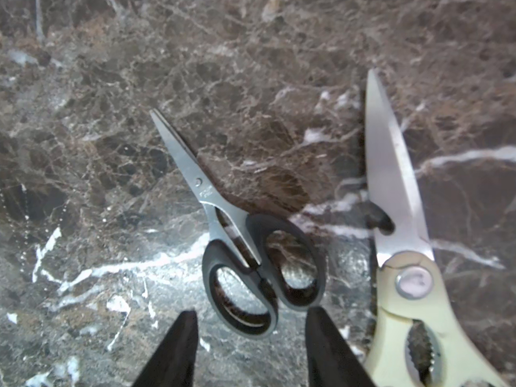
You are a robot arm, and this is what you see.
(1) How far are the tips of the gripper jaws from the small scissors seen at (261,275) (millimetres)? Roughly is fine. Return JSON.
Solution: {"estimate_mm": 39}
